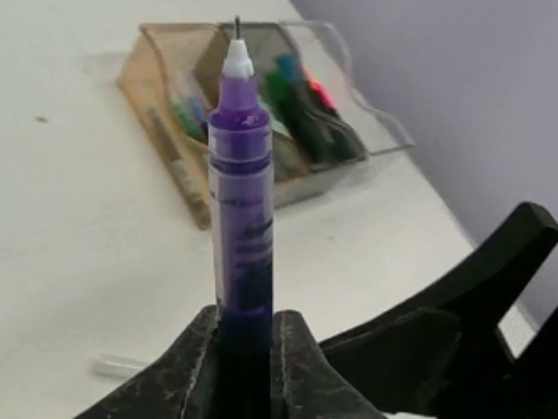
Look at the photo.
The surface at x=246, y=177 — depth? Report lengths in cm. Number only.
10
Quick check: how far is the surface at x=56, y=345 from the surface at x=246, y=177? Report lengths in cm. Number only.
35
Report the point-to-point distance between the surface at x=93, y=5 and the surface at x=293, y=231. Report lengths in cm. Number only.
27
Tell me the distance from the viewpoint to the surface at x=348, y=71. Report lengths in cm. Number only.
80
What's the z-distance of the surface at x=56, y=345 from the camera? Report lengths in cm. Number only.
41
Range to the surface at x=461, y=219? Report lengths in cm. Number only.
79
